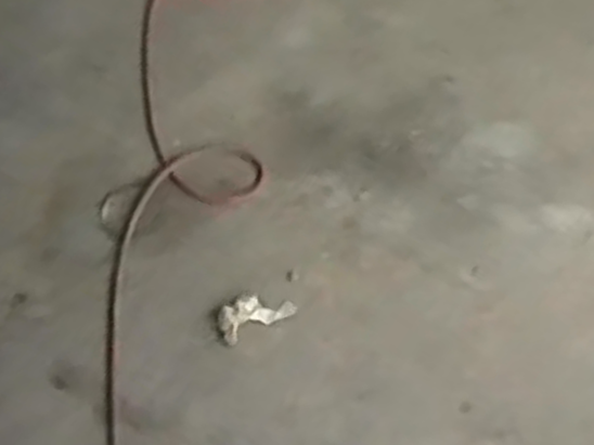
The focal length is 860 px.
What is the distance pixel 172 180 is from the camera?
7.267 feet

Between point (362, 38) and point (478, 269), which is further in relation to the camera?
point (362, 38)

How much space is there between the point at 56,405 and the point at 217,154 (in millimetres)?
794

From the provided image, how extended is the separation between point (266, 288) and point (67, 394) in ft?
1.531

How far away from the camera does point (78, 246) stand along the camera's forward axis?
2075 mm

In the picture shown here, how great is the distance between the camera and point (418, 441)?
5.433 ft

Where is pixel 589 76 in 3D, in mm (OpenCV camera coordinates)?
(827, -415, 2372)

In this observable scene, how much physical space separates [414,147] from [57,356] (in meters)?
1.024

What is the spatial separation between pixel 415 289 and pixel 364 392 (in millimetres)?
275

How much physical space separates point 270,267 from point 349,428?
1.469 ft

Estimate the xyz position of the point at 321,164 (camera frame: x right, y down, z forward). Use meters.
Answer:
(0.067, -0.151, 2.243)

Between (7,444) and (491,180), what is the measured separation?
1.248 m

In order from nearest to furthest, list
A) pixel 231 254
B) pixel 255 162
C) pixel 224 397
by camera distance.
pixel 224 397 < pixel 231 254 < pixel 255 162

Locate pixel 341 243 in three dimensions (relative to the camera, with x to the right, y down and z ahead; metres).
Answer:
(0.109, 0.049, 2.026)

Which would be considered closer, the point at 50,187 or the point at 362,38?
the point at 50,187

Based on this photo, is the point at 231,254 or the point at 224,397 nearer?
the point at 224,397

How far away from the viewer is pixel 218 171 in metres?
2.221

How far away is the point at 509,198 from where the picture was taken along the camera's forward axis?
81.76 inches

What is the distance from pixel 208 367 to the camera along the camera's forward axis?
5.930ft

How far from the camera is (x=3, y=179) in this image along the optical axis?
88.31 inches

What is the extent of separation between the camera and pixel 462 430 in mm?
1652

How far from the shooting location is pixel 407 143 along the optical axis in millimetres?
2274

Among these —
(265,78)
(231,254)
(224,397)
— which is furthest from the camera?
(265,78)
